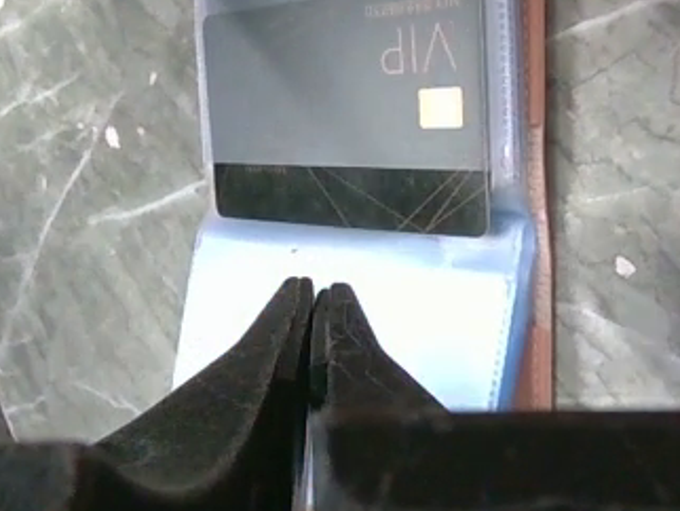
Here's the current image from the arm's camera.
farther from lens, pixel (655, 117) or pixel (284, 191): Pixel (284, 191)
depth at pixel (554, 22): 0.168 meters
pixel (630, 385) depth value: 0.170 meters
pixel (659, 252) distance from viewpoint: 0.162 meters
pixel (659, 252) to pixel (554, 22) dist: 0.051 meters
